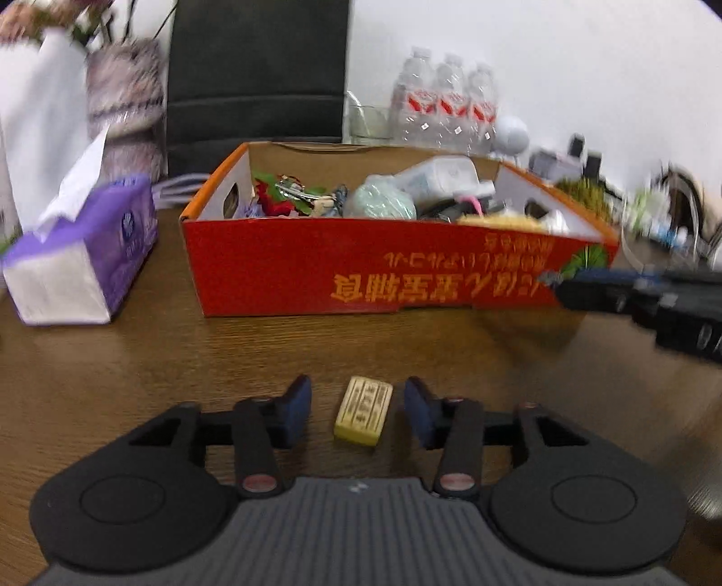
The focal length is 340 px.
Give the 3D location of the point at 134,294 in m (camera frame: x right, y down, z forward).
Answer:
(-0.173, -0.006, 0.217)

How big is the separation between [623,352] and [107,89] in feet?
2.15

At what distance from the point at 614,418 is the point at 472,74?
595 millimetres

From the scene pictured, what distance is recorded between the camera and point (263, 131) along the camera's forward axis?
1.327 ft

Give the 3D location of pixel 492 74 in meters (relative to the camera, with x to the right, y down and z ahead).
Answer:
(0.240, -0.414, 0.476)

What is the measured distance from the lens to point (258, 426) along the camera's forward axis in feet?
0.28

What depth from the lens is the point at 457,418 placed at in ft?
0.29

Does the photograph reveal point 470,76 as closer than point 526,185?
No

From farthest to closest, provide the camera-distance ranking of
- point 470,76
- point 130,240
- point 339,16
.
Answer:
point 470,76, point 339,16, point 130,240

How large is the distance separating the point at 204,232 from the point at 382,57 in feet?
1.64

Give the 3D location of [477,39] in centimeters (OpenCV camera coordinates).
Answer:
(21.7, -48.6, 45.4)

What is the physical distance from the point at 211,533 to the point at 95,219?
0.22 meters

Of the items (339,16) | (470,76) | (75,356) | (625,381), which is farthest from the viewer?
(470,76)

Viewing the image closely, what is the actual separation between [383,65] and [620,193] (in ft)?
2.02

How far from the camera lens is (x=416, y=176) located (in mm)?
305

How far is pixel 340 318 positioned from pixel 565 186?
445 mm

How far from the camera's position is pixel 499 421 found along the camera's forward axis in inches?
3.62

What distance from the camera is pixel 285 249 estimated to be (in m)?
0.18

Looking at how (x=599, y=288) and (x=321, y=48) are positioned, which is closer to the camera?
(x=599, y=288)

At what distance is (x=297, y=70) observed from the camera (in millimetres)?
365

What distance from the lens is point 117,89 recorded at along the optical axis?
299mm

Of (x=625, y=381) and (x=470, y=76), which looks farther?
(x=470, y=76)

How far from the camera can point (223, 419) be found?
92mm
